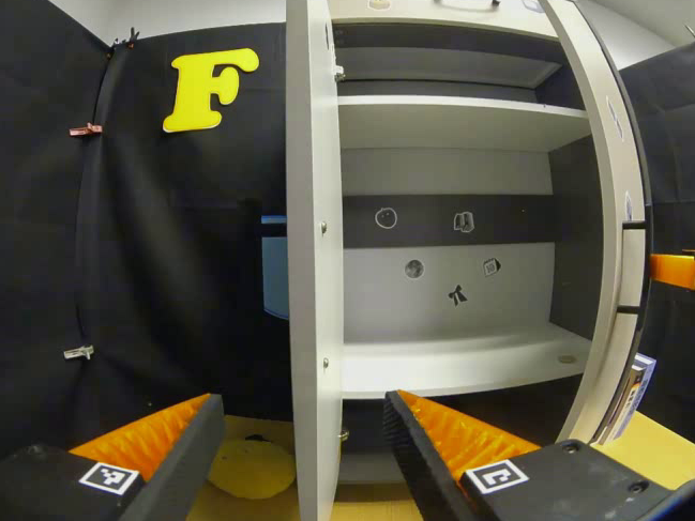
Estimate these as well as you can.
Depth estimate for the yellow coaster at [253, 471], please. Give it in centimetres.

The distance from the camera to the yellow coaster at [253, 471] is 57 centimetres.

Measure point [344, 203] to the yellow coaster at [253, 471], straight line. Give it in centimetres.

In the real scene, point [344, 203] and the yellow coaster at [253, 471] are separated by 67 centimetres, point to point.

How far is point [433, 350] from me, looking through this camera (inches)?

The depth of point [433, 350] is 25 inches.

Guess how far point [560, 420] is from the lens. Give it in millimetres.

Relative to the camera, point [560, 420] sits at a depth of 533 millimetres.

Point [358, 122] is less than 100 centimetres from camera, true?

yes

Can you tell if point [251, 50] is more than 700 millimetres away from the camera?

yes

